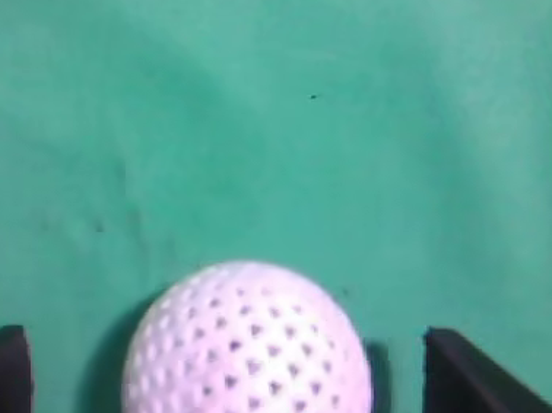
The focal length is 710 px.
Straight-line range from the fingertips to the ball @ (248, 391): 2 cm.
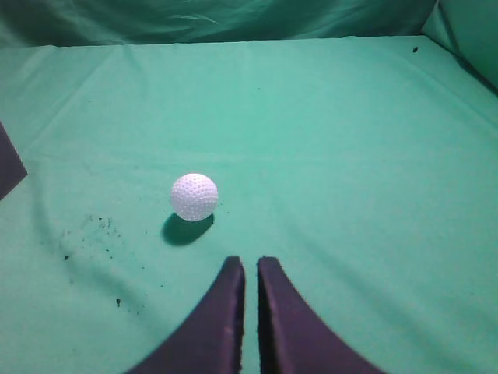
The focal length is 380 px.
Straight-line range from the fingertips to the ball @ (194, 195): 19 cm.
